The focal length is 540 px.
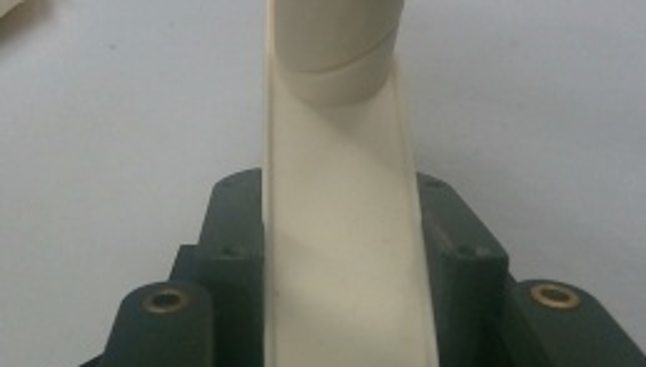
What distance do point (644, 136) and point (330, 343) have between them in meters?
0.143

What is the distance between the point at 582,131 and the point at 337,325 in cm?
13.6

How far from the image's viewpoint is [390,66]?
10.0 centimetres

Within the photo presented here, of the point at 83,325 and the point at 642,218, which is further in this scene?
the point at 83,325

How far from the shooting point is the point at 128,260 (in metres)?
0.201

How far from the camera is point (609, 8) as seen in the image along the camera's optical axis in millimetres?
207

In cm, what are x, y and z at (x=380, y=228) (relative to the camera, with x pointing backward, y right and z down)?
(-8.6, 0.9, 0.7)

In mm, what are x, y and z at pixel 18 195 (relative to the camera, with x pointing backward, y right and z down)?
(-239, -139, 6)

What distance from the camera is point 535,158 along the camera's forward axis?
180 mm

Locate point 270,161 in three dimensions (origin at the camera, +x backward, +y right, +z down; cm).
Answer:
(-9.3, -0.9, -0.4)

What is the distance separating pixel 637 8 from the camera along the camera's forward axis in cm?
20.3

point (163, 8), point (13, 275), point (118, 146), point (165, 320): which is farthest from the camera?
point (163, 8)

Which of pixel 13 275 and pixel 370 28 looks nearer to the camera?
pixel 370 28

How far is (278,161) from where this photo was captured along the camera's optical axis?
92mm

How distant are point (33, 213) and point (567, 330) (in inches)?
8.90

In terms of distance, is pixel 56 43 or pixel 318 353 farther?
pixel 56 43

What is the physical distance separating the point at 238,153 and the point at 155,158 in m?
0.039

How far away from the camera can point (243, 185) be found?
10.5cm

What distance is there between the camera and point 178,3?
0.944 feet

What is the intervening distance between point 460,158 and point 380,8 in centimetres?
11.0

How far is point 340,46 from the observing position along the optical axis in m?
0.090

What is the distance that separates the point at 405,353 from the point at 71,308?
161 millimetres

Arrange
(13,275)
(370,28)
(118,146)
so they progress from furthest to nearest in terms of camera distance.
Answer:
1. (118,146)
2. (13,275)
3. (370,28)
